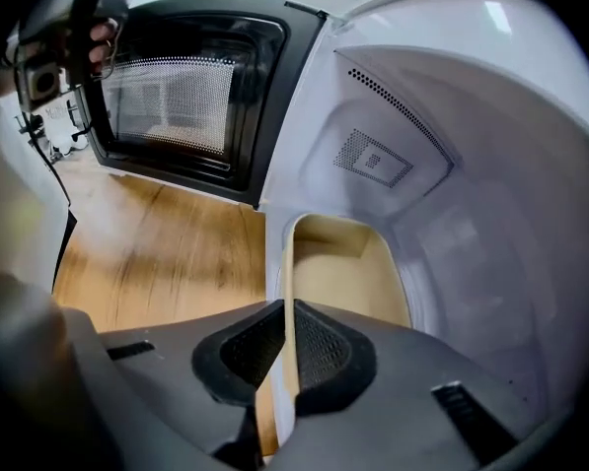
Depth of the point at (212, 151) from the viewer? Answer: 15.9 centimeters.
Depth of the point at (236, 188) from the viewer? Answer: 19.3 centimeters.
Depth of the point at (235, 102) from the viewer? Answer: 10.7 centimeters.
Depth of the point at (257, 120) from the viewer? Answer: 11.9 centimeters.
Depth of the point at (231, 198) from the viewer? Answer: 20.6 centimeters.
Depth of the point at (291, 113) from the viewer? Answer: 11.0 centimeters.
